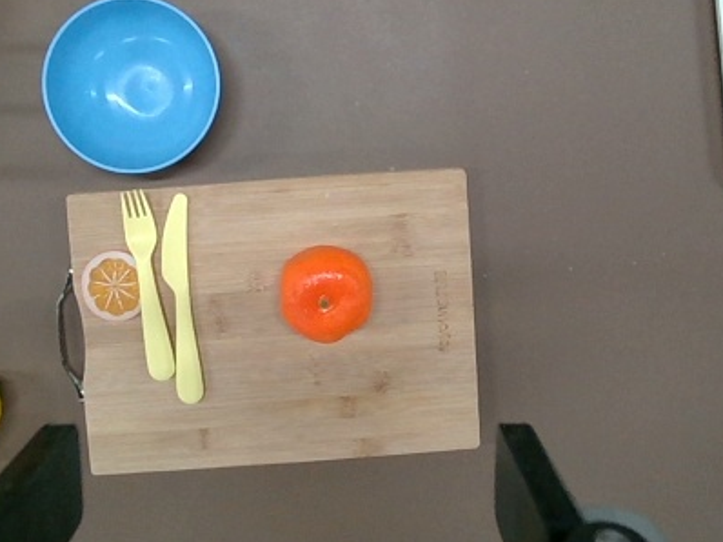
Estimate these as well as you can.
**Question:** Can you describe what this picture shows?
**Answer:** A wooden cutting board holds an orange-red fruit, a yellow fork and knife, and a small citrus slice piece, with a blue bowl nearby and dark gripper fingers at the bottom edge.

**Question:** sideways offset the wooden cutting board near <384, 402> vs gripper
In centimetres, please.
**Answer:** 5.1 right

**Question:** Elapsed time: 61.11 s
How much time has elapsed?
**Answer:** 61.11 seconds

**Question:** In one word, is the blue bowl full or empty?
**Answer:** Empty

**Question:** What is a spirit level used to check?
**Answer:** Whether a surface is level

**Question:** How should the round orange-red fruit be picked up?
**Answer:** Grip it gently around its sides so it isn't squashed and doesn't roll away.

